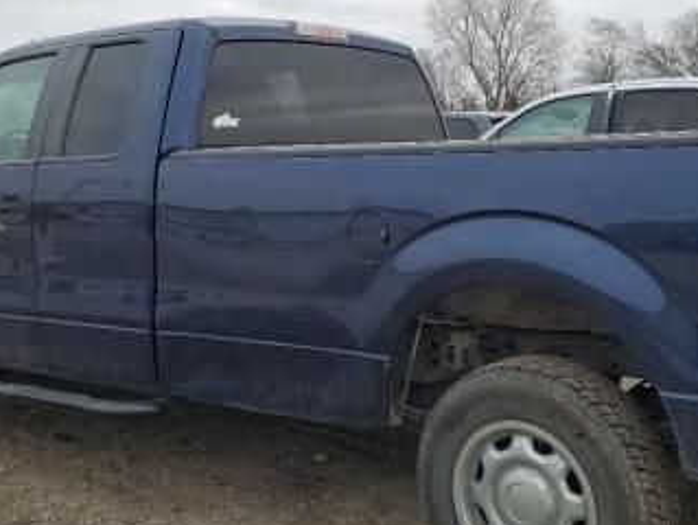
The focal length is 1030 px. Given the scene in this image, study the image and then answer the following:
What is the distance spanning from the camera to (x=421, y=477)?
3249 millimetres

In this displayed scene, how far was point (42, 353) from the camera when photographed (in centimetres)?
436

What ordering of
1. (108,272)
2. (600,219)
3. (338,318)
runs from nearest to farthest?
1. (600,219)
2. (338,318)
3. (108,272)

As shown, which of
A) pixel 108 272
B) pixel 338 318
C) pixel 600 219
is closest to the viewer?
pixel 600 219

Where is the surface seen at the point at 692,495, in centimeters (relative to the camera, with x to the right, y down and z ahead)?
(137, 93, 408)

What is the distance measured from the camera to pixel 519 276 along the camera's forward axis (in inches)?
116

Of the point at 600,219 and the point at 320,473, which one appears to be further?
the point at 320,473

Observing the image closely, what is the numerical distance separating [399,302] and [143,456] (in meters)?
2.03

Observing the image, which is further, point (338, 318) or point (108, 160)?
point (108, 160)

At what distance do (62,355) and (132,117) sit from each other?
1017 mm

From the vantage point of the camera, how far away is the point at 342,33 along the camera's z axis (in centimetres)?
472

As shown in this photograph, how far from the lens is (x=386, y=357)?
3310 millimetres

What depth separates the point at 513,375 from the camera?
3.02m

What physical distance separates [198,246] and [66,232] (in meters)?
0.73

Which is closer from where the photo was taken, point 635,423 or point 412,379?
point 635,423

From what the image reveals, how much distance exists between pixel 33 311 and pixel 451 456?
2.04 metres

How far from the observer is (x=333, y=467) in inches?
180

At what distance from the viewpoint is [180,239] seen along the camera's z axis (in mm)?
3765

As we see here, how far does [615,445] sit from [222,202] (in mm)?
1598

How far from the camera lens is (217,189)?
12.0ft

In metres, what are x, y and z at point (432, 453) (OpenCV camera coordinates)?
(0.26, 0.58, 3.17)

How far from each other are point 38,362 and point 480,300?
2085mm

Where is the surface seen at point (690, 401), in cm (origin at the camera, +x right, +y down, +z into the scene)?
(91, 37, 271)
